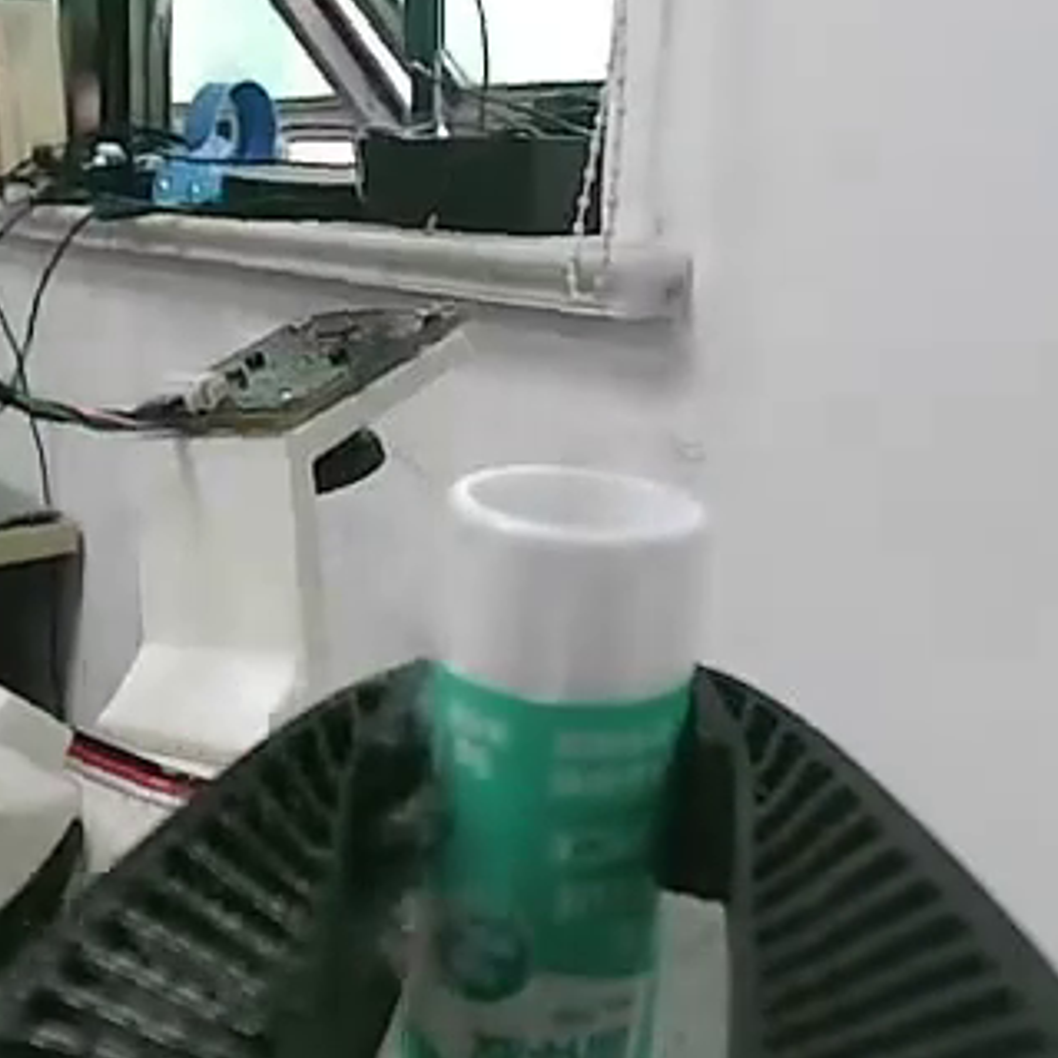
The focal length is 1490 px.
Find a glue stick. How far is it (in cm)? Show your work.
Position in the image: (545, 860)
Edges: (442, 823), (660, 846)
Size in pixels = sqrt((660 - 442)**2 + (846 - 823)**2) = 219 px
Actual size ~ 1.7 cm
Depth = focal length * actual size / size in pixels = 1490 * 1.7 / 219 = 11.6 cm
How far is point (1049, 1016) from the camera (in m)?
0.087
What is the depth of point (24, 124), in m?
1.333
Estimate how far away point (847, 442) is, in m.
0.618
